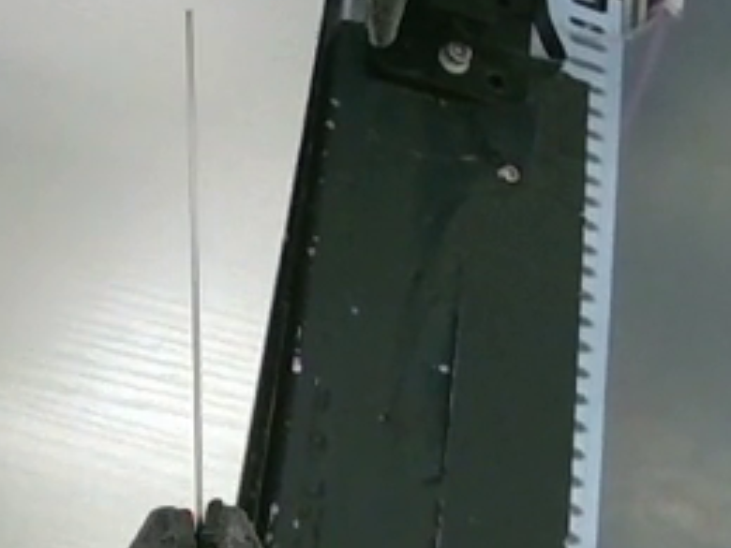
What's the camera depth reading for the spot at pixel [40, 32]? Reply in plain English.

About 407mm.

What's the camera depth reading for the spot at pixel [156, 259]? Reply in plain English.

About 394mm.

What's the camera depth reading for the spot at pixel [37, 43]? Reply in plain English.

About 404mm.

What's the camera depth reading for the spot at pixel [195, 372]? Reply in plain English.

About 385mm.

